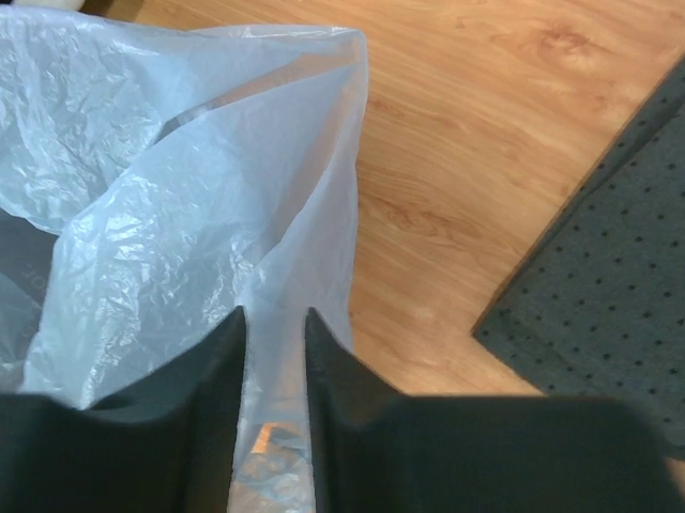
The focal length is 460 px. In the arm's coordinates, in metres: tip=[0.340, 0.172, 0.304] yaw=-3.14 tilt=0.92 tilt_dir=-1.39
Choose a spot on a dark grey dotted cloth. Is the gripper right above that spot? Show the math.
Dark grey dotted cloth: at (617, 321)
Going straight down, the gripper lands at: (287, 309)
Gap right in the picture: about 0.207 m
Gap up in the picture: about -0.024 m
Picture right, in the arm's axes = (cos(yaw), sin(yaw)) = (cos(-3.14), sin(-3.14)) = (-1.000, -0.002)
Picture up, in the arm's axes = (-sin(yaw), cos(yaw)) = (0.002, -1.000)
Move = gap right * picture right + gap up * picture up = 0.207 * (-1.000, -0.002) + (-0.024) * (0.002, -1.000) = (-0.207, 0.024) m
Goal = tip + move = (0.340, 0.172) + (-0.207, 0.024) = (0.133, 0.196) m
Distance to move = sqrt((-0.207)^2 + 0.024^2) = 0.208 m
Lined up (within 0.02 m)? 0.208 >= 0.02, so no
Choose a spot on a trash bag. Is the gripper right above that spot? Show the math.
Trash bag: at (81, 104)
Going straight down, the gripper lands at: (287, 309)
Gap right in the picture: about -0.087 m
Gap up in the picture: about 0.082 m
Picture right, in the arm's axes = (cos(yaw), sin(yaw)) = (cos(-3.14), sin(-3.14)) = (-1.000, -0.002)
Picture up, in the arm's axes = (-sin(yaw), cos(yaw)) = (0.002, -1.000)
Move = gap right * picture right + gap up * picture up = -0.087 * (-1.000, -0.002) + 0.082 * (0.002, -1.000) = (0.087, -0.082) m
Goal = tip + move = (0.340, 0.172) + (0.087, -0.082) = (0.427, 0.090) m
Distance to move = sqrt(0.087^2 + (-0.082)^2) = 0.120 m
Lined up (within 0.02 m)? 0.120 >= 0.02, so no
